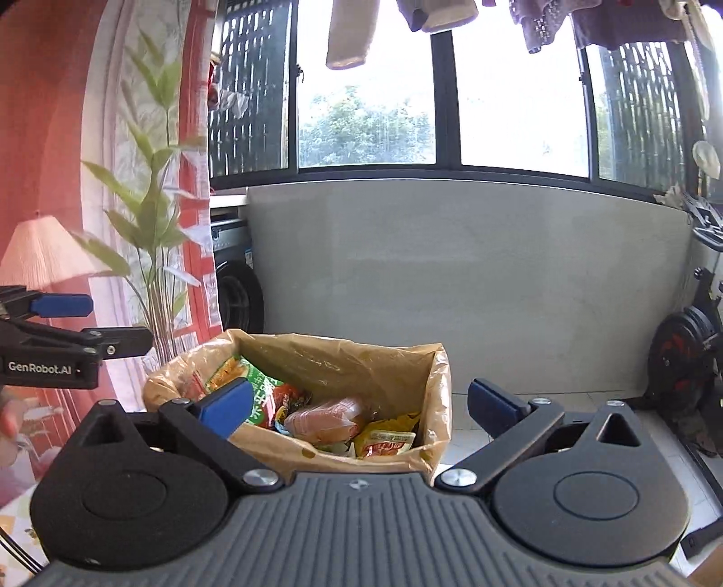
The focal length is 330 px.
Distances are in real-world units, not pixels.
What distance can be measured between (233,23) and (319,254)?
5.191ft

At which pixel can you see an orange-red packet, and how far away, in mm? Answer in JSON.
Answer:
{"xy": [330, 418], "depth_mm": 353}

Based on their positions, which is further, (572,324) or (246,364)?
(572,324)

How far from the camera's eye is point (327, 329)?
159.0 centimetres

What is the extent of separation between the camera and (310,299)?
1.562 metres

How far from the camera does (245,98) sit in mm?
1417

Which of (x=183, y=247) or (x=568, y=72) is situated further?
(x=568, y=72)

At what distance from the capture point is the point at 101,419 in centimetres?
6.6

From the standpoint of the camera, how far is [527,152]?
52.56 inches

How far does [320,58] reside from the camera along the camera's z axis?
1367 mm

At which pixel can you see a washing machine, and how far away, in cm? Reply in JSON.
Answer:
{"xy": [235, 289], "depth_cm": 136.0}

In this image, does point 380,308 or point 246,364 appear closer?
point 246,364

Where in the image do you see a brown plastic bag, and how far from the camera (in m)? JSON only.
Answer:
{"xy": [362, 361], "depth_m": 0.421}

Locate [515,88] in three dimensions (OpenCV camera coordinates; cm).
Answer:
(74.0, -99.4, 124.7)

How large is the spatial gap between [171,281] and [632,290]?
1.832 m

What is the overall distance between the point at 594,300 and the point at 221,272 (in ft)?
5.389

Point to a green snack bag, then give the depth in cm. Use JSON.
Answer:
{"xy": [265, 393], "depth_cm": 38.3}

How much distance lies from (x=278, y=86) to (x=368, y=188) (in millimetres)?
808

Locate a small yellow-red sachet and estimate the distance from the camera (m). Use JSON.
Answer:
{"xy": [384, 440], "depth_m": 0.346}

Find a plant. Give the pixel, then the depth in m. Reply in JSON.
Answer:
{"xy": [149, 235], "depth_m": 0.638}

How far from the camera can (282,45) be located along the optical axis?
1.408 m

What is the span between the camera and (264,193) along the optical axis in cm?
148.0

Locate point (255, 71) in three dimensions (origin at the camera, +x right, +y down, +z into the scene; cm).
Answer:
(-57.7, -125.7, 149.7)
